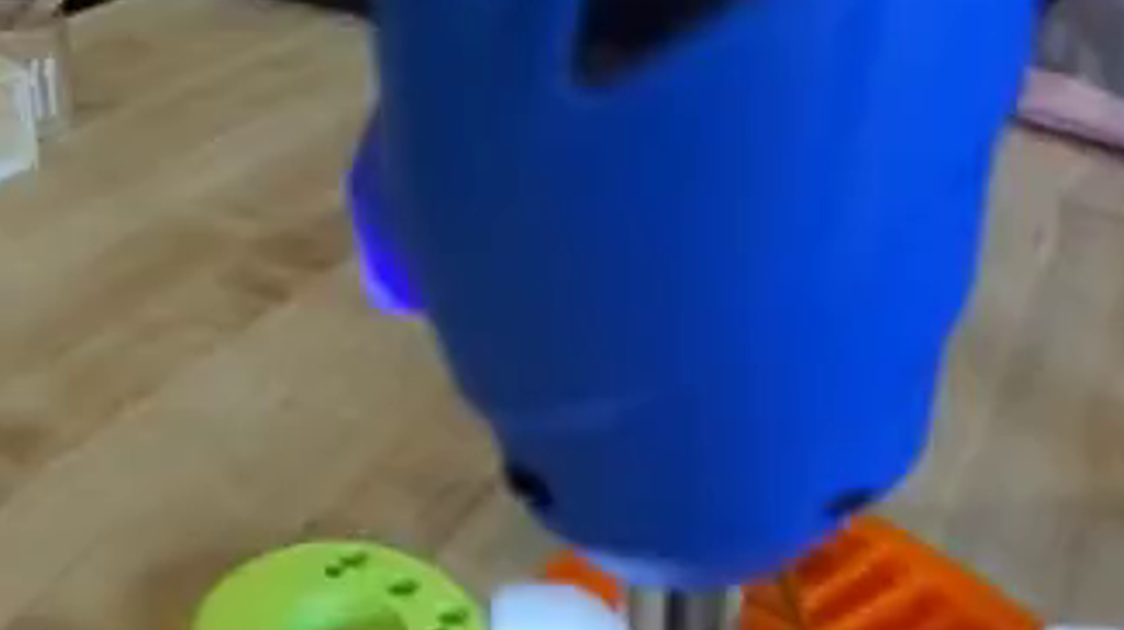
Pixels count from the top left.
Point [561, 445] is 0.23 metres above the work surface.
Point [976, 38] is 0.27 metres above the work surface.
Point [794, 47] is 0.27 metres above the work surface.
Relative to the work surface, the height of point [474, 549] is 0.00 metres.
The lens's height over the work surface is 0.29 metres.
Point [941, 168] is 0.26 metres above the work surface.
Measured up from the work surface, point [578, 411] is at 0.24 metres.
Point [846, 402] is 0.24 metres above the work surface.
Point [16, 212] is 0.00 metres above the work surface.
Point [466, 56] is 0.26 metres above the work surface.
